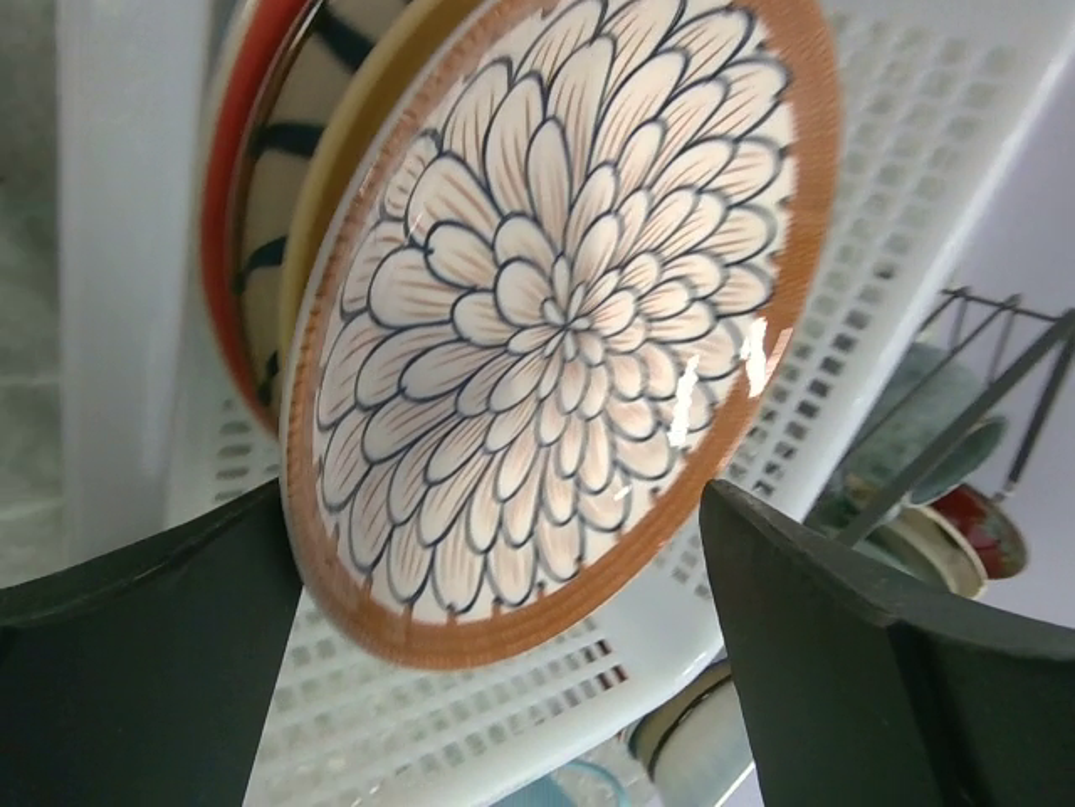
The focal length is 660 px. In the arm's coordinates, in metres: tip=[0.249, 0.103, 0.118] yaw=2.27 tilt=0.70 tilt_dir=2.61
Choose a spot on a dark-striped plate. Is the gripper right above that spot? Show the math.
Dark-striped plate: at (277, 202)
Going straight down, the gripper lands at: (480, 458)
Gap right in the picture ~ -0.019 m
Gap up in the picture ~ 0.052 m
Picture right, in the arm's axes = (cos(yaw), sin(yaw)) = (cos(2.27), sin(2.27)) = (-0.644, 0.765)
Picture up, in the arm's axes = (-sin(yaw), cos(yaw)) = (-0.765, -0.644)
Move = gap right * picture right + gap up * picture up = -0.019 * (-0.644, 0.765) + 0.052 * (-0.765, -0.644) = (-0.028, -0.048) m
Goal = tip + move = (0.249, 0.103) + (-0.028, -0.048) = (0.221, 0.055) m
Distance to move = sqrt((-0.028)**2 + (-0.048)**2) = 0.056 m
Lined up (within 0.02 m)? 0.056 >= 0.02, so no
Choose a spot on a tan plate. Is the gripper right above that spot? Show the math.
Tan plate: at (341, 180)
Going straight down, the gripper lands at: (480, 458)
Gap right in the picture ~ -0.016 m
Gap up in the picture ~ 0.065 m
Picture right, in the arm's axes = (cos(yaw), sin(yaw)) = (cos(2.27), sin(2.27)) = (-0.644, 0.765)
Picture up, in the arm's axes = (-sin(yaw), cos(yaw)) = (-0.765, -0.644)
Move = gap right * picture right + gap up * picture up = -0.016 * (-0.644, 0.765) + 0.065 * (-0.765, -0.644) = (-0.039, -0.054) m
Goal = tip + move = (0.249, 0.103) + (-0.039, -0.054) = (0.210, 0.049) m
Distance to move = sqrt((-0.039)**2 + (-0.054)**2) = 0.067 m
Lined up (within 0.02 m)? 0.067 >= 0.02, so no
